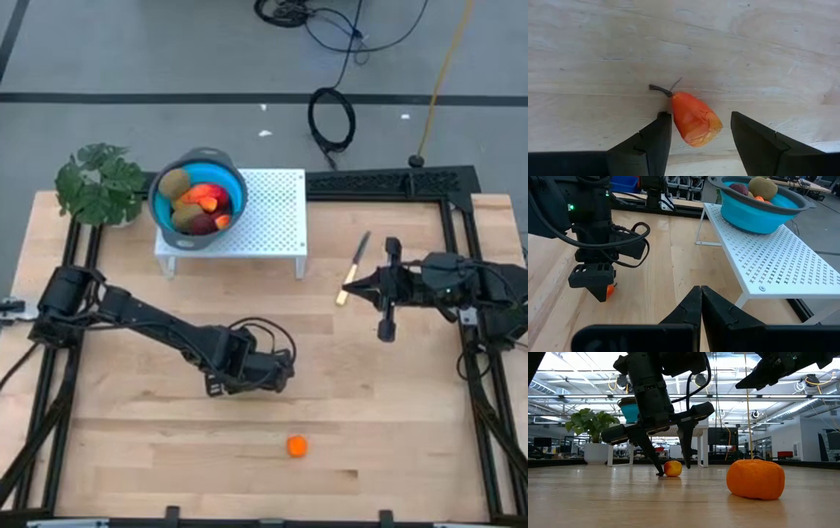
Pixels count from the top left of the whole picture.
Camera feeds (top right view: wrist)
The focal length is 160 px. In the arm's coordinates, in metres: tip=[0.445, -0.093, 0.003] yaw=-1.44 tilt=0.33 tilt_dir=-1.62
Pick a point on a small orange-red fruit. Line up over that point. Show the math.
Small orange-red fruit: pixel (694, 119)
Spot straight below the gripper: (700, 117)
Gap right in the picture ≈ -0.009 m
Gap up in the picture ≈ 0.008 m
Picture right, in the arm's axes = (cos(yaw), sin(yaw)) = (cos(-1.44), sin(-1.44)) = (0.130, -0.991)
Picture up, in the arm's axes = (-sin(yaw), cos(yaw)) = (0.991, 0.130)
Move = gap right · picture right + gap up · picture up = -0.009 · (0.130, -0.991) + 0.008 · (0.991, 0.130) = (0.007, 0.010) m
New position = tip + move = (0.445, -0.093) + (0.007, 0.010) = (0.452, -0.083) m
Distance to move = √(0.007² + 0.010²) = 0.012 m
Lined up already (within 0.02 m)? 0.012 < 0.02, so yes
